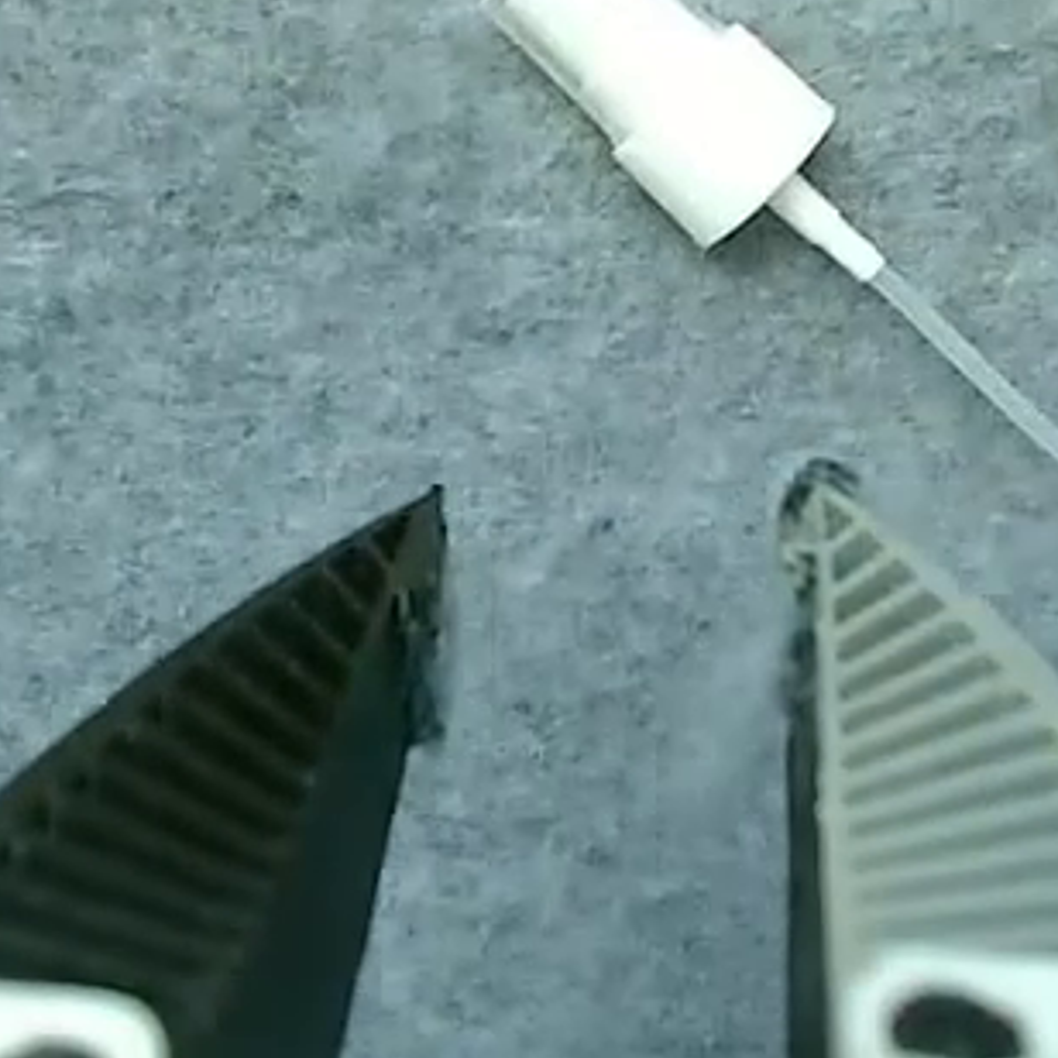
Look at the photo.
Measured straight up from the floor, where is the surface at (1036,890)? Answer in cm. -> 12 cm
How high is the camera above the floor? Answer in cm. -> 20 cm
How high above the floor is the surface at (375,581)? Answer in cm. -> 8 cm
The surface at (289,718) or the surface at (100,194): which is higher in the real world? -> The surface at (289,718)
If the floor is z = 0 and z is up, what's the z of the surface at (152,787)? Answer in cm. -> 11 cm
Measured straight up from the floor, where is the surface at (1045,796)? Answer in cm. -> 11 cm
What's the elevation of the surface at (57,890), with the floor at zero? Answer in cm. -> 12 cm
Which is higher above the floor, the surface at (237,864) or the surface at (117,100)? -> The surface at (237,864)
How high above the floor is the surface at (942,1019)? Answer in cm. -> 13 cm
